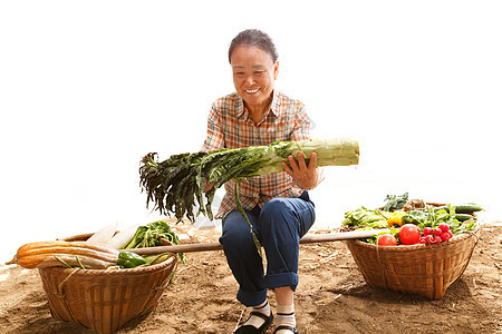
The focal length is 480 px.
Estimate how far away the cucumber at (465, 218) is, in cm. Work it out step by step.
Edges: (455, 217), (475, 217)
Real size ≈ 16.0 cm
Size in the image = 475 - 455 = 20 px
Distance = focal length * real size / size in the image = 480 * 16.0 / 20 = 384.0 cm
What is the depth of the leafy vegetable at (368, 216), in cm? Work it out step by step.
Edges: (343, 219), (386, 218)
Real size ≈ 35.3 cm
Size in the image = sqrt((386 - 343)^2 + (219 - 218)^2) = 43 px
Distance = focal length * real size / size in the image = 480 * 35.3 / 43 = 394.0 cm
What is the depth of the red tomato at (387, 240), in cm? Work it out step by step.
Edges: (377, 240), (397, 240)
Real size ≈ 13.8 cm
Size in the image = 397 - 377 = 20 px
Distance = focal length * real size / size in the image = 480 * 13.8 / 20 = 331.2 cm
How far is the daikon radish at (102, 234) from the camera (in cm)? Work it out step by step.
Edges: (87, 242), (117, 222)
Real size ≈ 27.6 cm
Size in the image = sqrt((117 - 87)^2 + (242 - 222)^2) = 36 px
Distance = focal length * real size / size in the image = 480 * 27.6 / 36 = 368.0 cm
